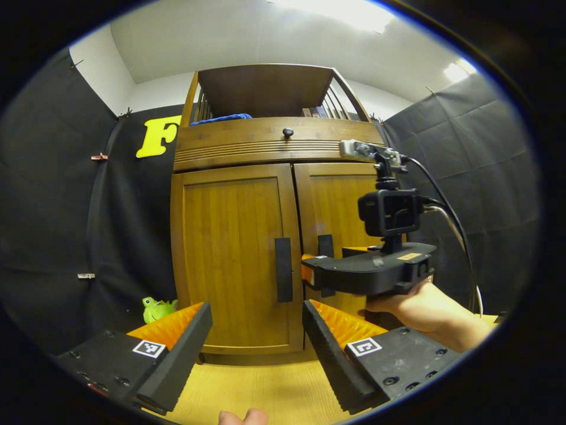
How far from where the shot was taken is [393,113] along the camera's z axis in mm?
1316

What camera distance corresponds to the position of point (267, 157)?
0.414 meters

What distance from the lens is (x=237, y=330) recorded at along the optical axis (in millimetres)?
349

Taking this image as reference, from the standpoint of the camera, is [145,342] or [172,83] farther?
[172,83]

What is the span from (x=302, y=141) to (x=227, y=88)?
55.4 centimetres

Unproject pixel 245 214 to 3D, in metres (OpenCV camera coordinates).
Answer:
(-0.078, 0.005, 0.388)

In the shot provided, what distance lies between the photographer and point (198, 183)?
0.382m

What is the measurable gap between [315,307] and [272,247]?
25.7cm

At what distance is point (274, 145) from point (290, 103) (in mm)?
580

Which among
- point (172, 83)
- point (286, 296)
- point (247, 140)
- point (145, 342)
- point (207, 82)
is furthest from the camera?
point (172, 83)

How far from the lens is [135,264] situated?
0.680 metres

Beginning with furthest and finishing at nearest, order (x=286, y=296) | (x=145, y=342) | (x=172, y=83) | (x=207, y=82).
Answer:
(x=172, y=83), (x=207, y=82), (x=286, y=296), (x=145, y=342)

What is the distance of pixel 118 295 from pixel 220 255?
0.823m

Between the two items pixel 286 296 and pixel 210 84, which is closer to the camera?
pixel 286 296

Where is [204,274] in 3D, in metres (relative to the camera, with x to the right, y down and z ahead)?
(-0.163, 0.151, 0.353)

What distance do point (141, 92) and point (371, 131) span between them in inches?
63.17

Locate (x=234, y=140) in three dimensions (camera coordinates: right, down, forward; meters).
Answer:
(-0.111, -0.199, 0.418)

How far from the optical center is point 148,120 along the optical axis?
81.1cm

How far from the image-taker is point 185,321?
98 mm

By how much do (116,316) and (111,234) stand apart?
520mm

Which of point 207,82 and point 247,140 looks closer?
point 247,140

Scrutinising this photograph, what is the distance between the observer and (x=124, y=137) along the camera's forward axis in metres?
0.742

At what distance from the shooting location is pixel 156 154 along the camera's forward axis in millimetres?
796
